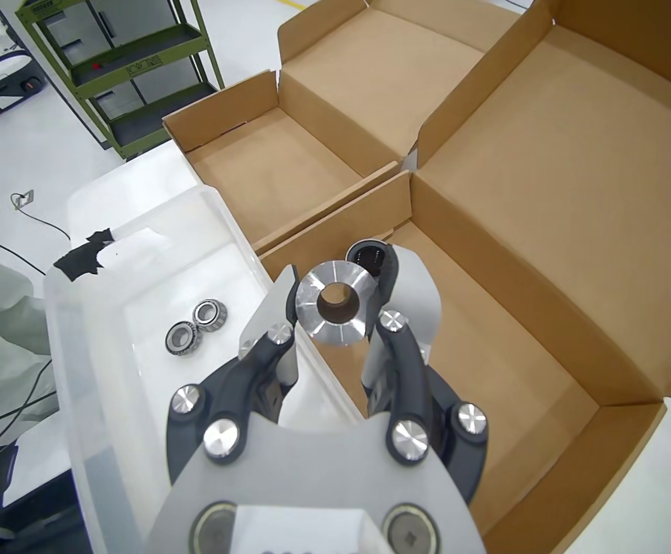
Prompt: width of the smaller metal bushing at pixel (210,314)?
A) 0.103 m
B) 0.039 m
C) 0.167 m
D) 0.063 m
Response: B) 0.039 m

